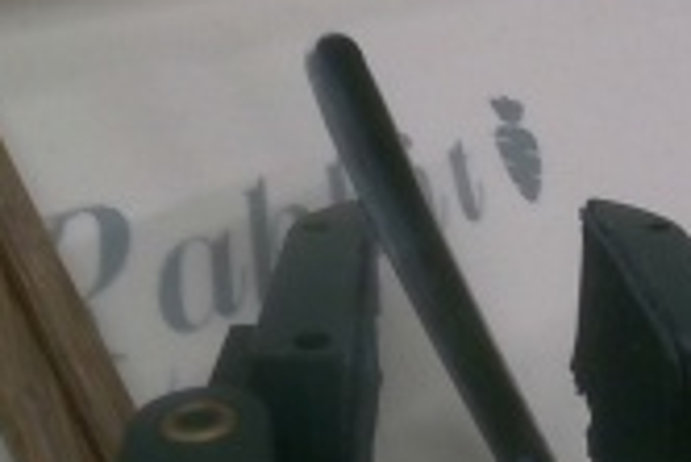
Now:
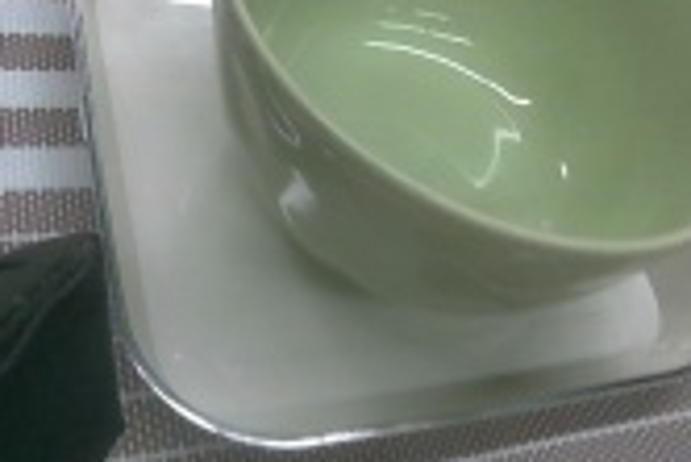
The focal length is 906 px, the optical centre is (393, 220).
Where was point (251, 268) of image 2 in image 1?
out of view
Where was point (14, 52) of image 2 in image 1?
out of view
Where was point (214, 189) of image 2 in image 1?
out of view
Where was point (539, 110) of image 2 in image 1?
out of view
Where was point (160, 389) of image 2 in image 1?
out of view
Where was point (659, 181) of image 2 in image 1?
out of view
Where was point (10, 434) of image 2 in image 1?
on the gripper
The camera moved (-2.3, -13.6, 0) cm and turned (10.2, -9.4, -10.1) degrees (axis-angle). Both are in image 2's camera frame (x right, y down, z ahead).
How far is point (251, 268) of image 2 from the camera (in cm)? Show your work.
Same point in image 1: out of view, so can't triangulate
Depth ~ 20.4 cm
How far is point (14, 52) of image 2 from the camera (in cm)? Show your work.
Same point in image 1: out of view, so can't triangulate
Depth ~ 21.2 cm
